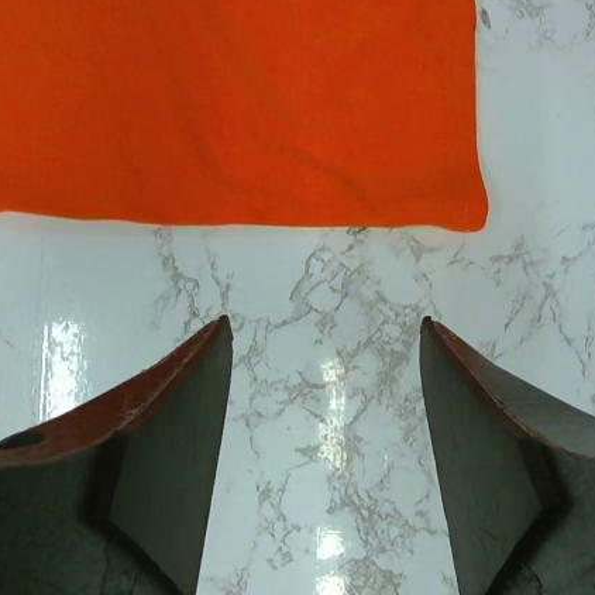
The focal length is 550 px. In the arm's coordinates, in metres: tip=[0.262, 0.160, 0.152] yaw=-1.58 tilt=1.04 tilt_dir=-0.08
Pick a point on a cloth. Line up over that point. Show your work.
Cloth: at (151, 69)
Spot straight below the gripper: (296, 342)
Error right in the image ≈ -0.077 m
Error up in the image ≈ 0.142 m
Image right, in the arm's axes = (cos(yaw), sin(yaw)) = (cos(-1.58), sin(-1.58)) = (-0.009, -1.000)
Image up, in the arm's axes = (-sin(yaw), cos(yaw)) = (1.000, -0.009)
Move = error right × image right + error up × image up = -0.077 × (-0.009, -1.000) + 0.142 × (1.000, -0.009) = (0.143, 0.076) m
Target = tip + move = (0.262, 0.160) + (0.143, 0.076) = (0.405, 0.236) m
Distance to move = √(0.143² + 0.076²) = 0.162 m
Lined up before moving (within 0.02 m)? 0.162 ≥ 0.02, so no
